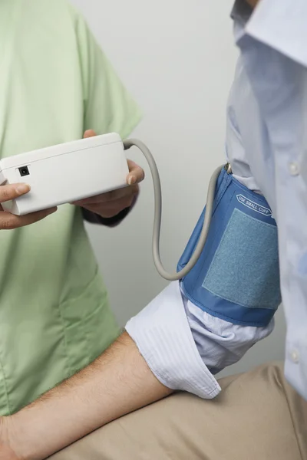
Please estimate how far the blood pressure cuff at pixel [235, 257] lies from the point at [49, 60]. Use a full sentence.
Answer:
In the real scene, the blood pressure cuff at pixel [235, 257] and the point at [49, 60] are separated by 0.330 m, point to point.
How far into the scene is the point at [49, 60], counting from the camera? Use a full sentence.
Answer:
The camera sees the point at [49, 60] at a depth of 0.945 m.
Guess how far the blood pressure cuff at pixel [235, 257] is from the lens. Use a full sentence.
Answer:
The blood pressure cuff at pixel [235, 257] has a depth from the camera of 0.789 m.
